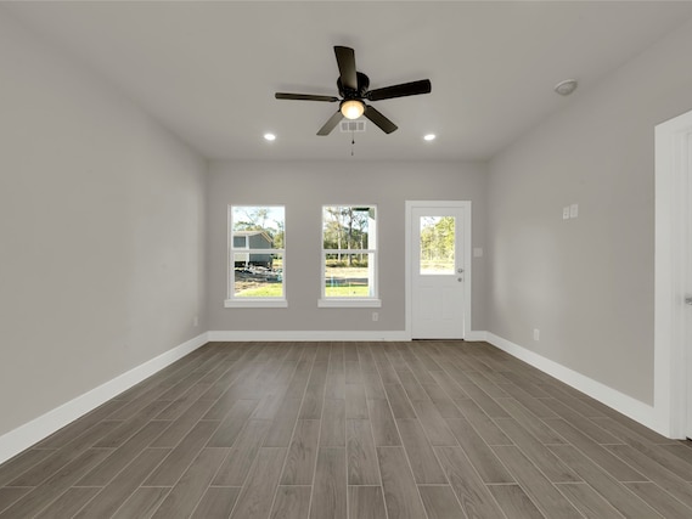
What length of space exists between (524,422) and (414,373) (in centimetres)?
127

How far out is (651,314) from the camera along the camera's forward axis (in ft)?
7.93

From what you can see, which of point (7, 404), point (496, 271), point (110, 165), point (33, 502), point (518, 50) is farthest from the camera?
point (496, 271)

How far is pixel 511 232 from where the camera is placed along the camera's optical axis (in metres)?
4.39

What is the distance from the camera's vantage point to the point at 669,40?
2257mm

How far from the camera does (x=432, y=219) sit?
5152 millimetres

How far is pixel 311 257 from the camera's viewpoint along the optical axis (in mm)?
5065

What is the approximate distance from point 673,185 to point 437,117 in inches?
83.8

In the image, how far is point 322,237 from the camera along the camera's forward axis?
5089mm

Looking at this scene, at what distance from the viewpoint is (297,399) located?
2861 mm

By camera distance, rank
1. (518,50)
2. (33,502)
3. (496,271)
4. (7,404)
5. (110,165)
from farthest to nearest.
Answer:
(496,271)
(110,165)
(518,50)
(7,404)
(33,502)

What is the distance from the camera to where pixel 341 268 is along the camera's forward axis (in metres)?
5.16

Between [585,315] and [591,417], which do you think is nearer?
[591,417]

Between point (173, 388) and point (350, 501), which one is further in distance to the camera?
point (173, 388)

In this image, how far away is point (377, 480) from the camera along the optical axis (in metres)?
1.78

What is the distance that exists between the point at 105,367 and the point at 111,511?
1.63 meters

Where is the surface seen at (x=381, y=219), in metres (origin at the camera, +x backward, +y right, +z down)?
(-5.08, 0.56, -0.64)

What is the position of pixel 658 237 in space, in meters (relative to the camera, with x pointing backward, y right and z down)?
(-2.34, 2.30, -0.16)

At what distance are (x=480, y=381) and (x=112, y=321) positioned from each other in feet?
12.0

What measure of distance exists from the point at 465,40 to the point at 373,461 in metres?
2.98

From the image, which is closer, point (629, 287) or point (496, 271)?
point (629, 287)

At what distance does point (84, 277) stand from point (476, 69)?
3720mm

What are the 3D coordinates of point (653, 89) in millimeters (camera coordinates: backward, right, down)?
(-2384, 2303, -1276)
